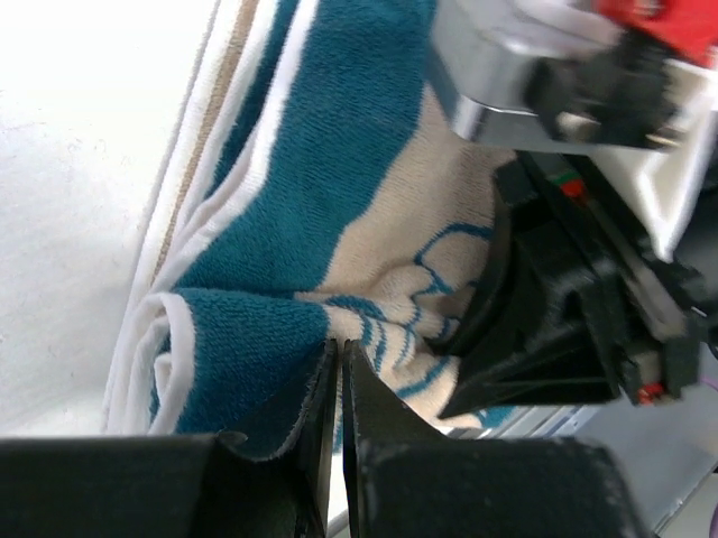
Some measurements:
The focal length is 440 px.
The left-right offset of the towel at 330,218 with respect to the end effector is 0.4 centimeters to the left.
Only counting the approach direction, the towel at 330,218 is forward of the fingertip plane by 3.2 centimeters.
